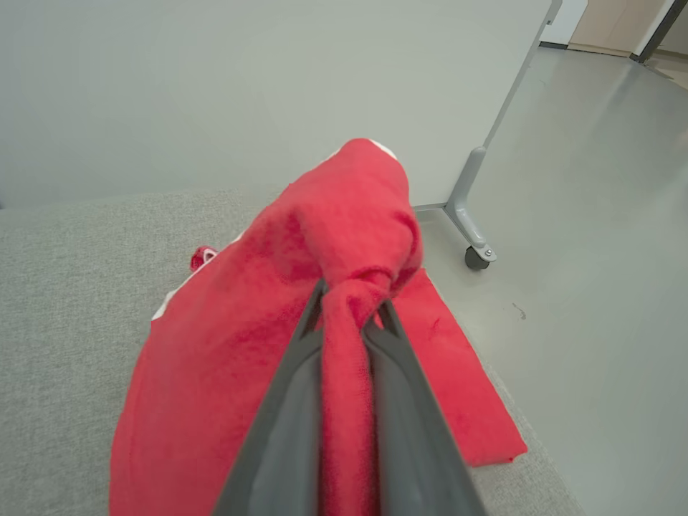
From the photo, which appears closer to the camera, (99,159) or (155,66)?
(155,66)

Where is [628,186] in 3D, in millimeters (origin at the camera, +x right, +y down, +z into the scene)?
(1106, -277, 1374)

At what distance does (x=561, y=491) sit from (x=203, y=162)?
0.651 metres

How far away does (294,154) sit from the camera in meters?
0.685

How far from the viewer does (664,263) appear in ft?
3.583

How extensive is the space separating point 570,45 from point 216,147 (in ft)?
10.812

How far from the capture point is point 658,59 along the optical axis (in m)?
3.013

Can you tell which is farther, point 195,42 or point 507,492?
point 195,42

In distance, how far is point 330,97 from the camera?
0.629 meters

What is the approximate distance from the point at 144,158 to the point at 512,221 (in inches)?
37.92

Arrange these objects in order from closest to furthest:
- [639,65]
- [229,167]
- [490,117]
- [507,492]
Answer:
1. [507,492]
2. [229,167]
3. [490,117]
4. [639,65]

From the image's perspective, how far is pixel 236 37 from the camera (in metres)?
0.508

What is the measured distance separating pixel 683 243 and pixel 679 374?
2.160 ft

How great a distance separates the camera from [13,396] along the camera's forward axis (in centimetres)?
19.1

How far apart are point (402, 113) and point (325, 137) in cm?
16.6

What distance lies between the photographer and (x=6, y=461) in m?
0.172

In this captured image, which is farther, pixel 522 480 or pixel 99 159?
pixel 99 159

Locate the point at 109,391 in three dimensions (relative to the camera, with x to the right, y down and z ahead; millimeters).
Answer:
(-141, 81, 206)

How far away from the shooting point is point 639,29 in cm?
281.0

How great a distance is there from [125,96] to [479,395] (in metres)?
0.599

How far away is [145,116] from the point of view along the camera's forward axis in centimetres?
53.9

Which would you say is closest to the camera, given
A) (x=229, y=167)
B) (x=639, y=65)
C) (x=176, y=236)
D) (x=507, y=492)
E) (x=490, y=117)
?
(x=507, y=492)

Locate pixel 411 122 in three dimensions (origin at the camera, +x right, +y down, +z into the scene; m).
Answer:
(0.138, -0.280, 0.734)
